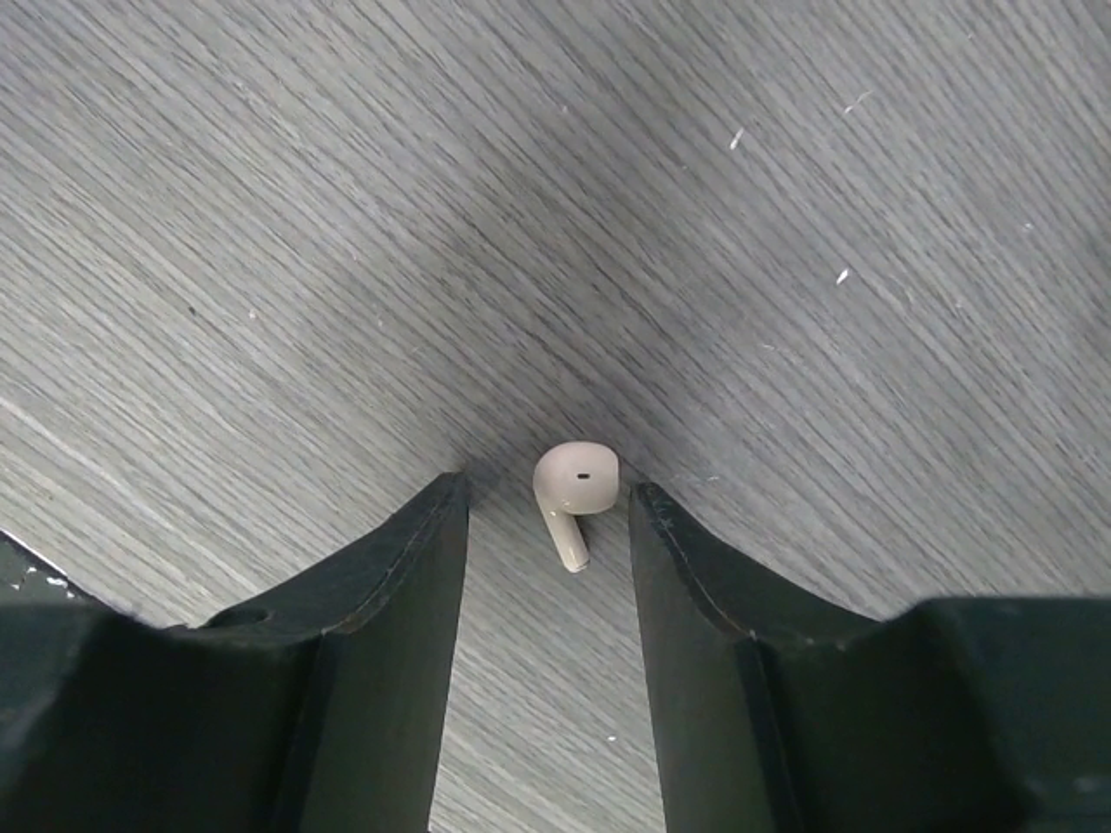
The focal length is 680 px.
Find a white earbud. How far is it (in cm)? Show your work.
Position in the image: (577, 481)
Edge pixels: (552, 536), (595, 443)
Span in the image = √((595 − 552)² + (536 − 443)²) = 102 px
True span ≈ 2.3 cm
Depth = focal length × true span ÷ span in the image = 680 × 2.3 ÷ 102 = 15.3 cm
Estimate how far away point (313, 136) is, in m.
0.128
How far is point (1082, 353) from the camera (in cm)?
13.9
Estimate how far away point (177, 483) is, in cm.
15.1
